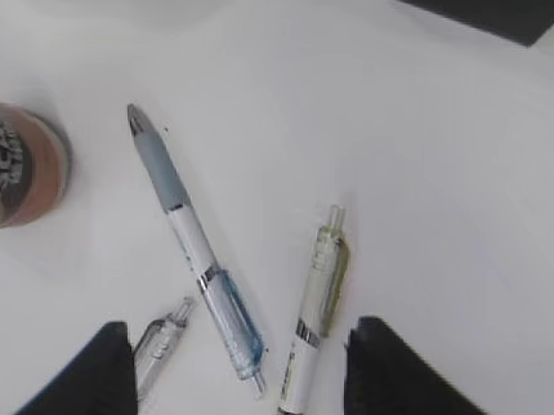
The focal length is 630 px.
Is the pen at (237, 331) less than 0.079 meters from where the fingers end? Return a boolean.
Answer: False
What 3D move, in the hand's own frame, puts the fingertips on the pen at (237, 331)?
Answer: Right 0.003 meters; down 0.099 meters; forward 0.139 meters
